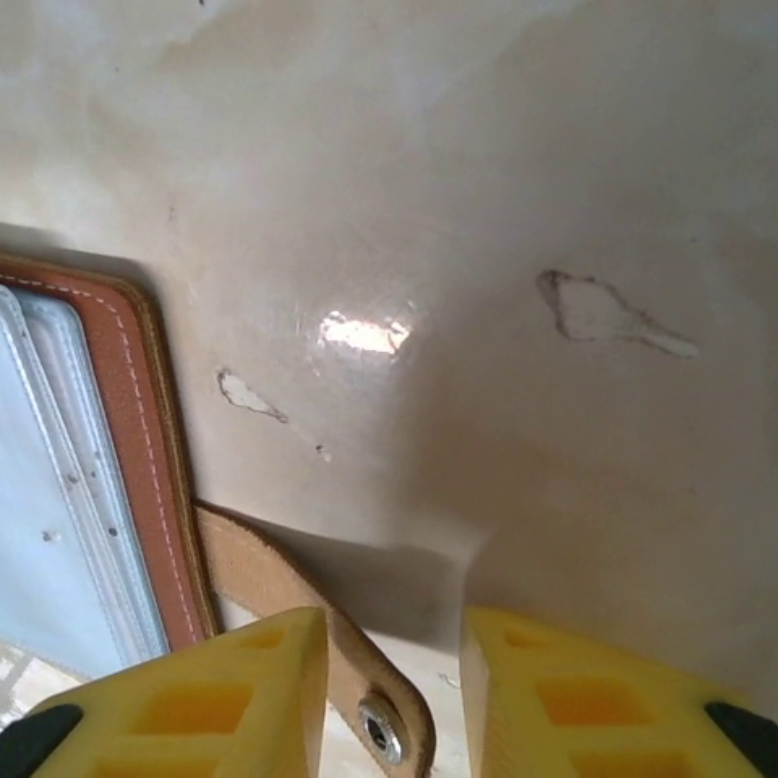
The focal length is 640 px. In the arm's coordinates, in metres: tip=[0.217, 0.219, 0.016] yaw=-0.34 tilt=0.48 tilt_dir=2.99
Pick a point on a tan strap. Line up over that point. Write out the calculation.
Tan strap: at (378, 701)
Where the gripper would land: (417, 599)
Gap right in the image ≈ -0.002 m
Gap up in the image ≈ -0.012 m
Image right, in the arm's axes = (cos(yaw), sin(yaw)) = (cos(-0.34), sin(-0.34)) = (0.943, -0.333)
Image up, in the arm's axes = (-sin(yaw), cos(yaw)) = (0.333, 0.943)
Move = gap right × image right + gap up × image up = -0.002 × (0.943, -0.333) + (-0.012) × (0.333, 0.943) = (-0.006, -0.011) m
Goal = tip + move = (0.217, 0.219) + (-0.006, -0.011) = (0.211, 0.208) m
Length of the move = √((-0.006)² + (-0.011)²) = 0.013 m
Lined up already (within 0.02 m)? 0.013 < 0.02, so yes
